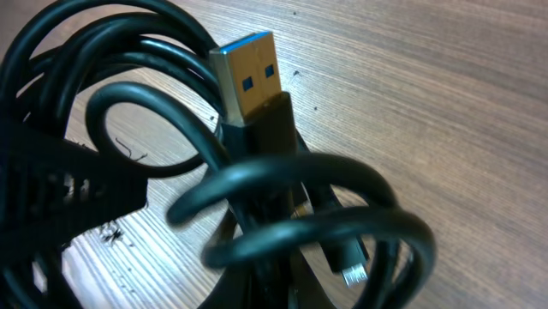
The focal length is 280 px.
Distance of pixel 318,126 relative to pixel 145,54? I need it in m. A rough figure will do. approximately 0.19 m
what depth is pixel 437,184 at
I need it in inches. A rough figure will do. approximately 9 in
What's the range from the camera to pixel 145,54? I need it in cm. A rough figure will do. approximately 10 cm
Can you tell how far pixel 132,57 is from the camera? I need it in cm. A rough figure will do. approximately 10 cm
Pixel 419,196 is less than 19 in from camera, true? yes
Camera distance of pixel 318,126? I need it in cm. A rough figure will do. approximately 27 cm
